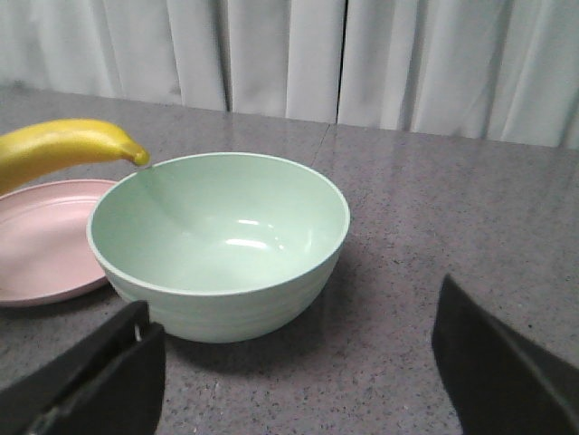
### Does the bowl seen at (226, 239) sit left of your fingertips?
Yep

### To drag the banana across to the plate seen at (49, 266), does it go up or down in the image?
Down

### Down or up in the picture: which way must the banana go to end up at the bowl seen at (226, 239)?
Down

### Left or right: which way does the bowl seen at (226, 239) travel to reach the plate seen at (49, 266) in this shot?
Left

### Left or right: which way does the bowl seen at (226, 239) travel to reach the banana in this shot?
Left

### If the gripper travels 20 cm the way it's pointing, do its fingertips stop short of the point level with the bowl seen at (226, 239)?
Yep

### Would 50 cm of travel straight ahead put the fingertips further forward than the banana?
Yep

